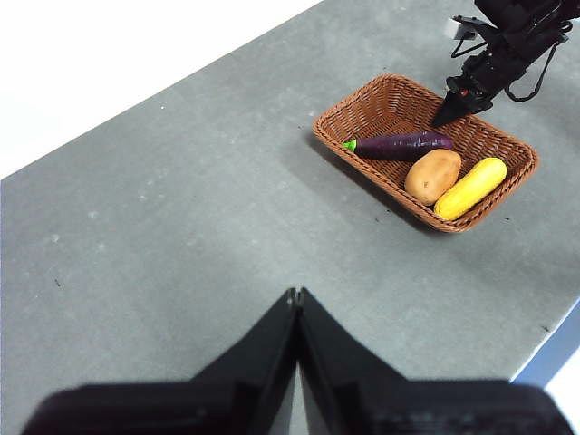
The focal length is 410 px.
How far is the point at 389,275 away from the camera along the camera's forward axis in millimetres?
557

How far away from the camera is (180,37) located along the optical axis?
2.622ft

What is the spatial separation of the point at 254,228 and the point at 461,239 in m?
0.30

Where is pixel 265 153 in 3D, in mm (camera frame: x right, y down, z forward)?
(-54, -113, 713)

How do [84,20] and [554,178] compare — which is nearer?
[554,178]

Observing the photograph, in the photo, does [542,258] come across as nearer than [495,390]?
No

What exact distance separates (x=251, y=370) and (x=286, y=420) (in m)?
0.04

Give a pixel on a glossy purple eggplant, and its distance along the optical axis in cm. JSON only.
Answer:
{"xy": [403, 144], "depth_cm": 62.8}

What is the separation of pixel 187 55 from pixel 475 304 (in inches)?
27.46

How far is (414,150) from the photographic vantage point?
2.050 feet

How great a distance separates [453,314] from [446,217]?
12.6 centimetres

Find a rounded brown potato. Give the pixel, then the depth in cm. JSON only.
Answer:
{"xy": [432, 177], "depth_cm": 56.7}

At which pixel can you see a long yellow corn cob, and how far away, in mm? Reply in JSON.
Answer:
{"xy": [470, 188], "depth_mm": 550}

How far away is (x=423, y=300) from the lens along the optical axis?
1.752 feet

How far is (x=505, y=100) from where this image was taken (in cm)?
72.9

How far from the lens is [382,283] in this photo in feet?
1.81

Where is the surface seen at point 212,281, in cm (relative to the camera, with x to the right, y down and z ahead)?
(-11.9, 8.9, 58.1)

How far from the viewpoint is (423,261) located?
0.56 metres

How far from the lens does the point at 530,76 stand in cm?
76.0

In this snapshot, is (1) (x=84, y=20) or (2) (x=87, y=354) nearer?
(2) (x=87, y=354)
